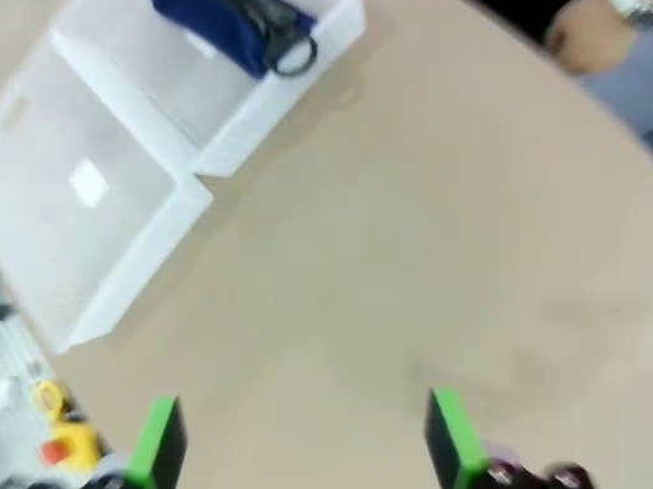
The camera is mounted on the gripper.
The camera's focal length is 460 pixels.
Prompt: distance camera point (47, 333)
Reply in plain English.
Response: 37.7 cm, roughly.

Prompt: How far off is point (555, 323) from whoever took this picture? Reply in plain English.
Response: The camera is 33.4 cm from point (555, 323).

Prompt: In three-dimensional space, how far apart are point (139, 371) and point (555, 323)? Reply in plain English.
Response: Close to 40.0 cm.

